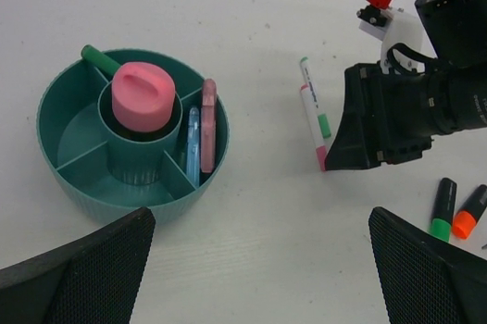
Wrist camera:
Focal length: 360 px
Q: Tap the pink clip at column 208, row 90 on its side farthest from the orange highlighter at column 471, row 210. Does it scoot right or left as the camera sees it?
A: right
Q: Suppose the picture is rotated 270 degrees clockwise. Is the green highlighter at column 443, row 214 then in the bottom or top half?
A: top
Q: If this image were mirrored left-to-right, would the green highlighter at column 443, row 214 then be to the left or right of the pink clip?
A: left
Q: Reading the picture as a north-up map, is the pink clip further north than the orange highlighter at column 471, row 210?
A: yes
